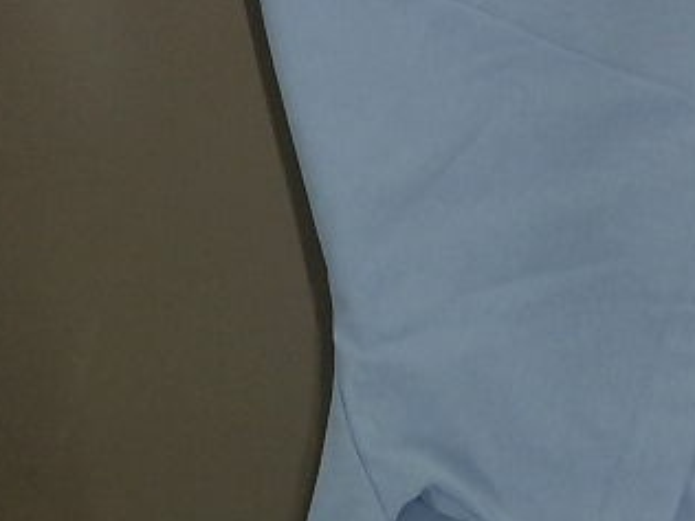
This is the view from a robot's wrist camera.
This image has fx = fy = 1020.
i need the depth for the point at <517, 324>
[centimetres] No need to be exact.
Answer:
35
Find the depth of the point at <603, 291>. [centimetres] No need to be exact.
Answer:
36
Quick one: depth of the point at <502, 181> in centimetres? No need to be exact.
Answer:
37
